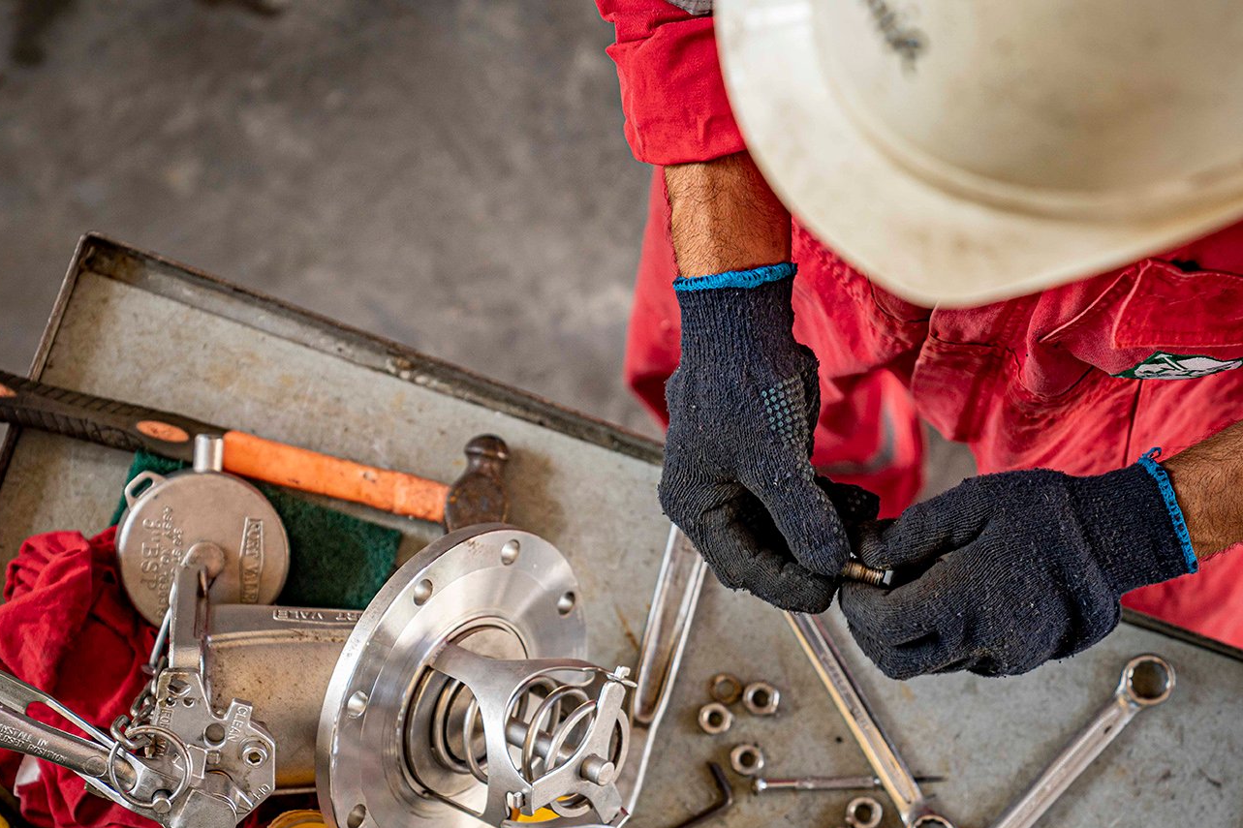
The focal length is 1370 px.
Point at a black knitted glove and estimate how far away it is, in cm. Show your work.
Pixel: (1015, 567)
Endpoints: (848, 623), (1179, 515)
Apparent size = √((1179 − 848)² + (623 − 515)²) = 348 px
True size ≈ 17.0 cm
Distance = focal length × true size ÷ apparent size = 1370 × 17.0 ÷ 348 = 66.9 cm
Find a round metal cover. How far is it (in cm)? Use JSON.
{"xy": [407, 695], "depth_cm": 66.9}
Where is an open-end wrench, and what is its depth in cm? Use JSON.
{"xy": [876, 744], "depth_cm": 80.2}
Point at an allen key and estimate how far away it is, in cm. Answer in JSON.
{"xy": [686, 824], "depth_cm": 79.1}
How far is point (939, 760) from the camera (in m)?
0.81
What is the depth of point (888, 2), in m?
0.49
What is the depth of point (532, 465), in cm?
85.4
